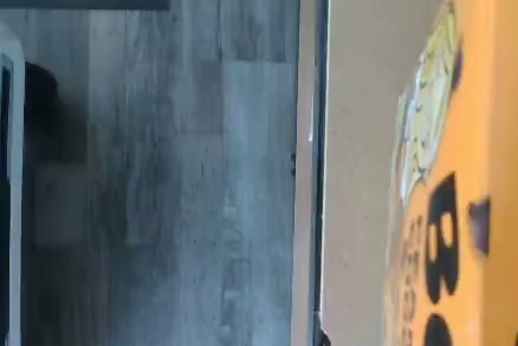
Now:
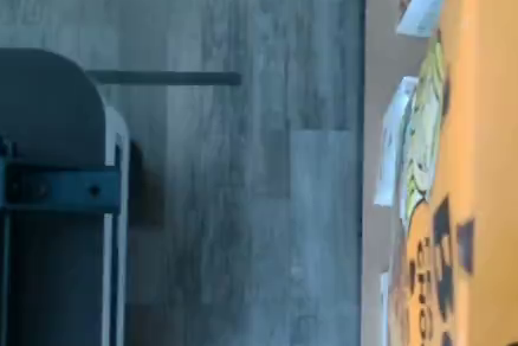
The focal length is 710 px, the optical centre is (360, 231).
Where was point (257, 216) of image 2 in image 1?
[187, 153]
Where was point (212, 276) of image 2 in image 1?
[138, 216]
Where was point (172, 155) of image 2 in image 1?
[94, 86]
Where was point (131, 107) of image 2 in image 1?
[50, 32]
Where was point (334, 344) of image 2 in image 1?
[268, 288]
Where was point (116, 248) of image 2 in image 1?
[4, 181]
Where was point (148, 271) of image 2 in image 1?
[70, 210]
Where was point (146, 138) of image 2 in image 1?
[65, 67]
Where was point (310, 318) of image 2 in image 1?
[243, 261]
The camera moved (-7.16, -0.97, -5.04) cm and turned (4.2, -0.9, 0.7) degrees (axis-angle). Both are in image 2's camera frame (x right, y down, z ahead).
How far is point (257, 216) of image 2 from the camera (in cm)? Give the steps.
Match in image 1: (187, 153)
Lens distortion: small
Corrected for the turn = (187, 153) rotated by (-4.2, 0.9, -0.7) degrees = (199, 208)
Disparity in x = 199 - 257 = -58 px
Pixels from centre = 199 - 360 = -161 px
Depth = (focal length × move right - pixels from centre × move ahead) / disparity = (710 × (-7.16) - (-161) × (-5.04)) / (-58) = (-5083.6 - 811.44) / (-58) = -5895.04 / (-58) = 101.6 cm
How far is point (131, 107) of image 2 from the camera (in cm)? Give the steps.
Match in image 1: (50, 32)
Lens distortion: small
Corrected for the turn = (50, 32) rotated by (-4.2, 0.9, -0.7) degrees = (66, 92)
Disparity in x = 66 - 131 = -65 px
Pixels from centre = 66 - 360 = -294 px
Depth = (focal length × move right - pixels from centre × move ahead) / disparity = (710 × (-7.16) - (-294) × (-5.04)) / (-65) = (-5083.6 - 1481.76) / (-65) = -6565.36 / (-65) = 101.0 cm
